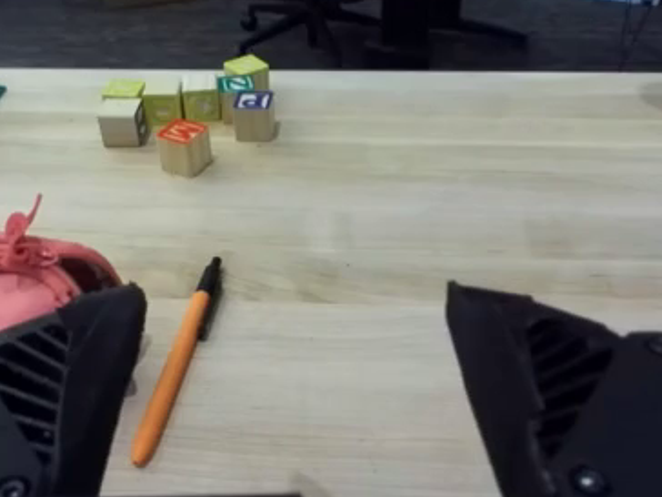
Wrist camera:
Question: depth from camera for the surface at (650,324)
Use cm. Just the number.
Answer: 39.4

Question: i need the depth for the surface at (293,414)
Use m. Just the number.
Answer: 0.341

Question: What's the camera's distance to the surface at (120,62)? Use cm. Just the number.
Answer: 263.9

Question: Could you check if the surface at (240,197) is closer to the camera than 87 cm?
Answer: yes

